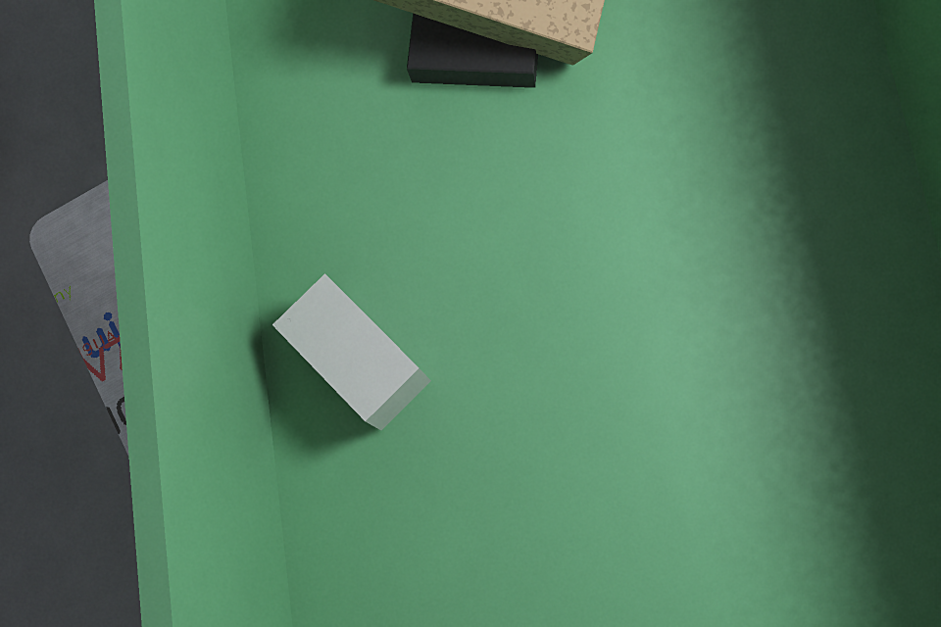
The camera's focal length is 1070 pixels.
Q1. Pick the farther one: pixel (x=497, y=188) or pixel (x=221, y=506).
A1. pixel (x=497, y=188)

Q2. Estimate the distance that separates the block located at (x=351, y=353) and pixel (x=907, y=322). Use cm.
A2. 29.6cm

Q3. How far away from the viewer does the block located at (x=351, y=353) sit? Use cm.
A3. 55.8cm

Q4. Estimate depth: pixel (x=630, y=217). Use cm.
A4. 60.2cm

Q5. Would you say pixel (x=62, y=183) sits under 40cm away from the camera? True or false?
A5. false

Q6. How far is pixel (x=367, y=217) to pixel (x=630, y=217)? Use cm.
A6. 15.1cm

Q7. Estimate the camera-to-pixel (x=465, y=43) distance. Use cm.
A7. 61.3cm

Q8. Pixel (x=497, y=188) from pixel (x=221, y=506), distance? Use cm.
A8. 23.9cm

